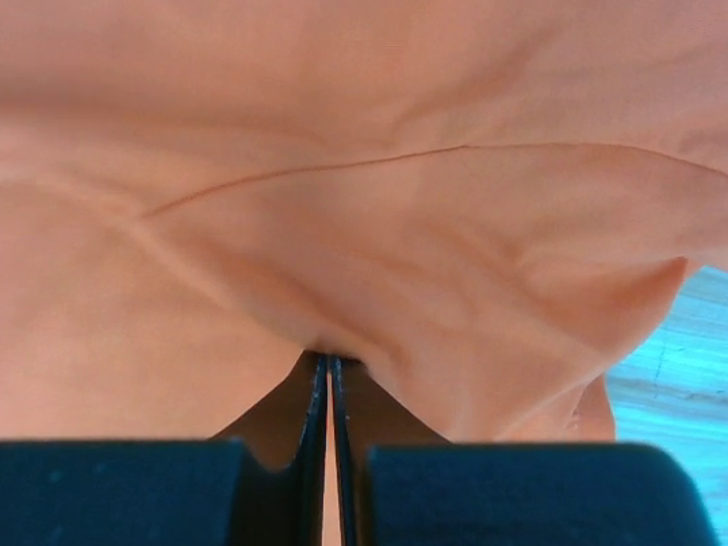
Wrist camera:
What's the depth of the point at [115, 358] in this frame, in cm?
15.9cm.
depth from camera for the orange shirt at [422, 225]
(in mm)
159mm.
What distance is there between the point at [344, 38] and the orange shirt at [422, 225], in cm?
5.7cm.
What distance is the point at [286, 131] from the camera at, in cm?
13.8cm.
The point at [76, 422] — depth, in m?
0.166m.
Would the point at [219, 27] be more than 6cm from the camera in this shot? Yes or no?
Yes.
